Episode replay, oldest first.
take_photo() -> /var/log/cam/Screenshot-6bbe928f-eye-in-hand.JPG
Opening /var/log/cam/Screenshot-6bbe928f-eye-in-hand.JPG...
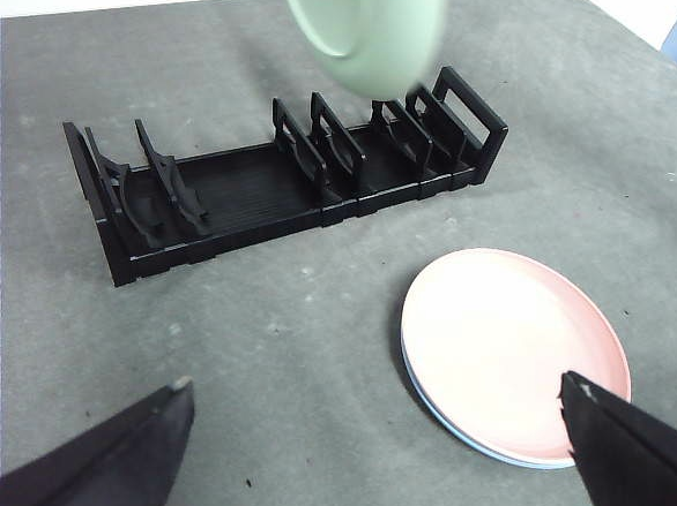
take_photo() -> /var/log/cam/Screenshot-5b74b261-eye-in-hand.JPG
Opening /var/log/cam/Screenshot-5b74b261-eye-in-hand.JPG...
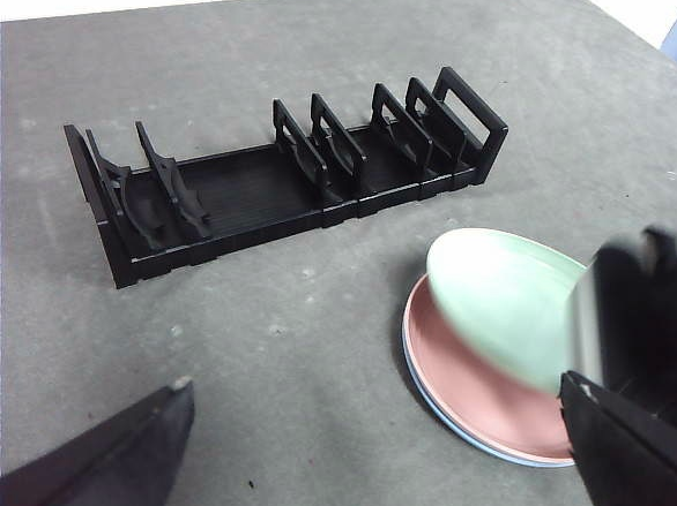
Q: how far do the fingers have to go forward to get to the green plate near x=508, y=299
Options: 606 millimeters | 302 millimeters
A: 302 millimeters
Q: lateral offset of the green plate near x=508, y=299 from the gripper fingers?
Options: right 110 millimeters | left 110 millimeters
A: right 110 millimeters
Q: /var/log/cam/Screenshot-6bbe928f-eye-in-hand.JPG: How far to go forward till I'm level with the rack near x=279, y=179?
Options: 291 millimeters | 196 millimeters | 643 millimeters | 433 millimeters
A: 433 millimeters
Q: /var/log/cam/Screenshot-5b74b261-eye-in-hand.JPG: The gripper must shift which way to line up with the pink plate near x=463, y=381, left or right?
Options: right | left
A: right
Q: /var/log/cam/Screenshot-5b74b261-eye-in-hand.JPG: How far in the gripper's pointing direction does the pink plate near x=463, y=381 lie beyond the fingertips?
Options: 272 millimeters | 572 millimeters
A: 272 millimeters
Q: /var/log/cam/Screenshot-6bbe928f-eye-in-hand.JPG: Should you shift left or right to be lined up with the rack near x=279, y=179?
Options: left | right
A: left
